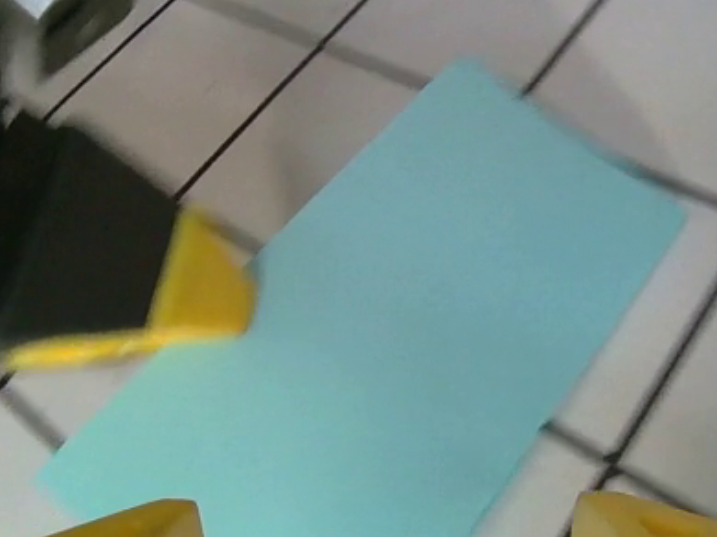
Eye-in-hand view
What distance separates the paper at pixel (396, 372) from the camera? In meters, please.
0.224 metres
Tell me the distance from the viewpoint to point (401, 328). In meters, please.
0.228 metres
Is point (613, 70) more remote from the camera than point (19, 30)? Answer yes or no.
yes
So is point (460, 466) further from the camera than 0.42 metres, would you say? Answer yes or no.
no
What is the distance between the camera and point (633, 455)? In meters, please.
0.213 metres
